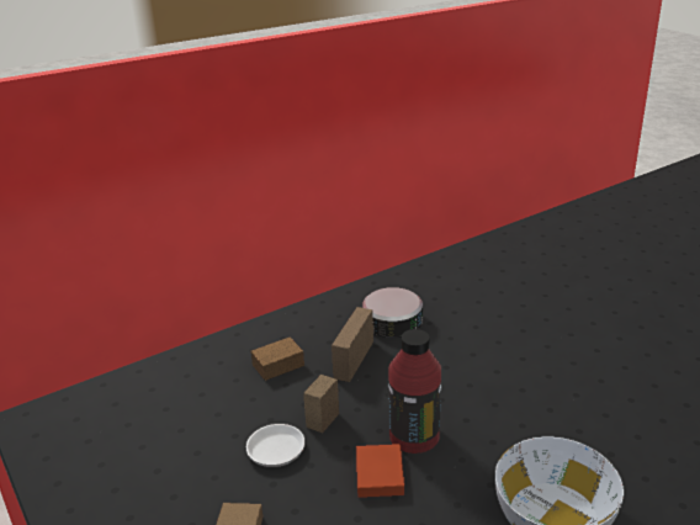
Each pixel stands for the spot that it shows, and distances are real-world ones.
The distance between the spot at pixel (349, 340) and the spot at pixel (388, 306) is 0.121 m.
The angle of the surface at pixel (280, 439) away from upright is 89 deg.
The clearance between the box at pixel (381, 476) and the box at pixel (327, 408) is 0.055 m.
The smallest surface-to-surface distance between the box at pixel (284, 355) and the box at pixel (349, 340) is 0.047 m.
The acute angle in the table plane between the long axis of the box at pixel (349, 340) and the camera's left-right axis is 69 deg.
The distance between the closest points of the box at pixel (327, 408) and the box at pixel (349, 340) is 0.057 m.
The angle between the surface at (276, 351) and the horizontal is 0 deg.
